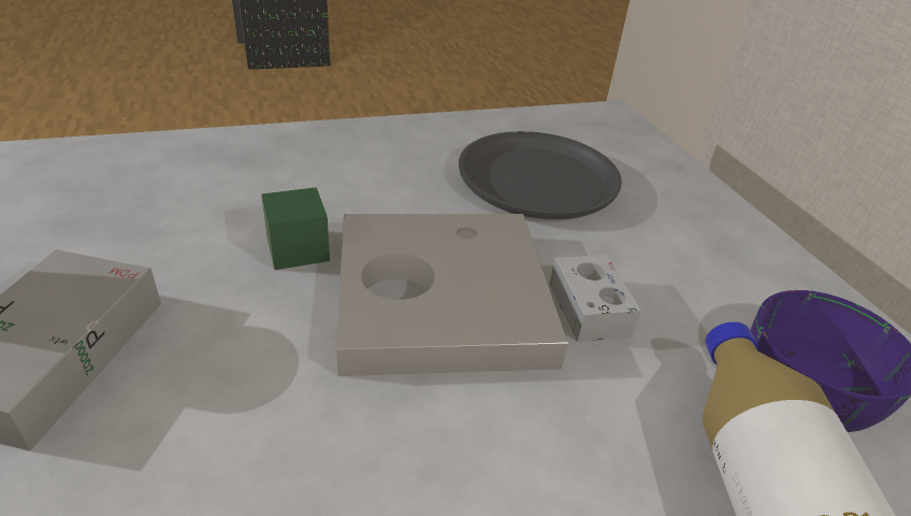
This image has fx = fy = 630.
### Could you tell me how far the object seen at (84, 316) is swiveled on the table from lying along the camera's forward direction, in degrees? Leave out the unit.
8

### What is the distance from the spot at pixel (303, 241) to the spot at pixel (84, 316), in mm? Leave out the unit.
159

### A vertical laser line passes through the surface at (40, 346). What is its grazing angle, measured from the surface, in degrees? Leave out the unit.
90

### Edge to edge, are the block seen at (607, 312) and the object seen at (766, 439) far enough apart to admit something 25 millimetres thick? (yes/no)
Yes

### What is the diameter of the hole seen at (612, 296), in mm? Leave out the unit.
20

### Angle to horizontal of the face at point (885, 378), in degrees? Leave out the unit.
76

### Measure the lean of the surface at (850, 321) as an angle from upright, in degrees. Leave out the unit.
4

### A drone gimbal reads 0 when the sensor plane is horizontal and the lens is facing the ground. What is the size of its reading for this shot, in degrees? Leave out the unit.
53

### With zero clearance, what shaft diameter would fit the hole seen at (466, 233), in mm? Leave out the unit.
17

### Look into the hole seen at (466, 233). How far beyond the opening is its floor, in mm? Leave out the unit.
4

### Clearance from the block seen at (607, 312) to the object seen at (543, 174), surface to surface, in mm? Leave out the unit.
74

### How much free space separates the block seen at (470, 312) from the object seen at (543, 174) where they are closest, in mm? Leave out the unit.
19

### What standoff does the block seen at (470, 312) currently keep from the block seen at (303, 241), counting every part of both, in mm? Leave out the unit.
11

